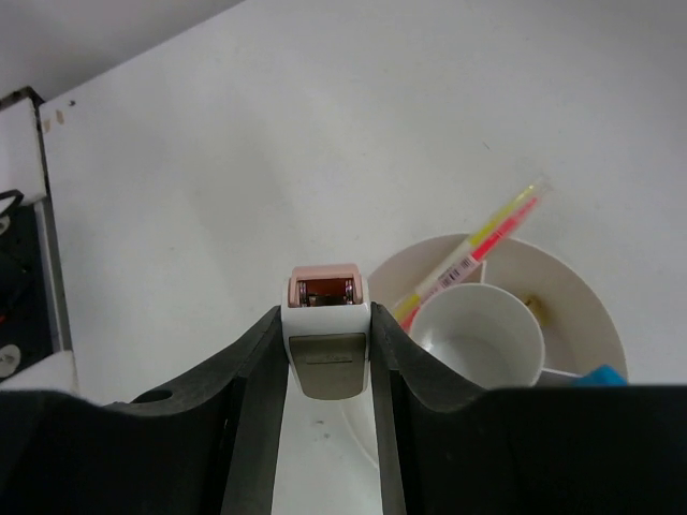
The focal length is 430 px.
Check which of the spot at (666,333) and the spot at (30,308) is farther from the camera. -> Of the two, the spot at (666,333) and the spot at (30,308), the farther is the spot at (30,308).
What's the depth to the spot at (351,136)? Measure in inches. No need to be exact. -> The spot at (351,136) lies at roughly 17 inches from the camera.
Distance of the spot at (527,273) from the lens? Measure in inches. No need to be exact. -> Looking through the camera, the spot at (527,273) is about 10 inches away.
How far into the scene is the spot at (188,124), counting from the camera? Measure in inches. No need to be exact. -> In this image, the depth of the spot at (188,124) is roughly 19 inches.
Quick one: the spot at (483,254) or the spot at (191,296), which is farther out from the camera? -> Of the two, the spot at (191,296) and the spot at (483,254), the farther is the spot at (191,296).
Q: distance between the spot at (483,254) and the spot at (191,296)? Measure in inches. No need to be exact. -> As the crow flies, the spot at (483,254) to the spot at (191,296) is 10 inches.
